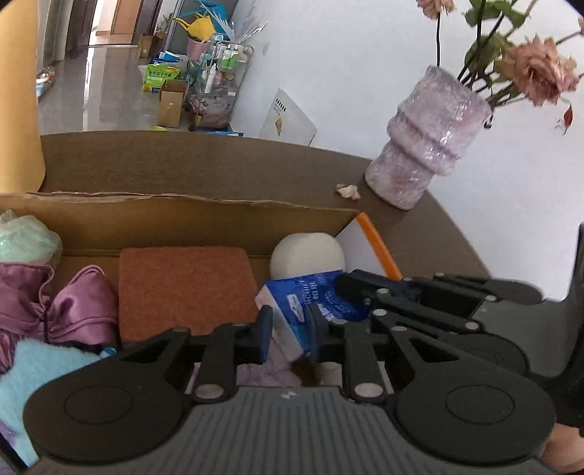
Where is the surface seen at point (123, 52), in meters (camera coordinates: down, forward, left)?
(-2.610, 2.470, 2.274)

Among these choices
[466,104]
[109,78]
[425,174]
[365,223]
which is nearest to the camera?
[365,223]

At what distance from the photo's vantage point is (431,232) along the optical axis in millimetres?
448

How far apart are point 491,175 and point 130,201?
0.616 m

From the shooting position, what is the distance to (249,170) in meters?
0.341

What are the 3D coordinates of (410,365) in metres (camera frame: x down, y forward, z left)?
(0.035, 0.068, -0.034)

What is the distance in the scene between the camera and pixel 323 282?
7.47 inches

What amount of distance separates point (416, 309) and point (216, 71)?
1835 millimetres

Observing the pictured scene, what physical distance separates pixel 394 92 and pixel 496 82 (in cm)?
47.9

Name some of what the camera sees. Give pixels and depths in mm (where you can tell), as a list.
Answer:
- cardboard box (204, 212): 188 mm
- pale green ball (26, 241)
- blue tissue pack (309, 299)
- white round sponge (308, 256): 208 mm
- light blue fluffy cloth (40, 369)

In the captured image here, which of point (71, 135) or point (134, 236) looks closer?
point (134, 236)

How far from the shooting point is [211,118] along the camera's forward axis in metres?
1.704

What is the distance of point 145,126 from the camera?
161.2cm

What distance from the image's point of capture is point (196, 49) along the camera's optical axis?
1675mm

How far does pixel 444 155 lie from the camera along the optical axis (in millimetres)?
349

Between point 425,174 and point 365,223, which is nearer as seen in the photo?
point 365,223

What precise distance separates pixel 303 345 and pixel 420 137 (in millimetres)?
347

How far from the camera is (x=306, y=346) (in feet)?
0.489
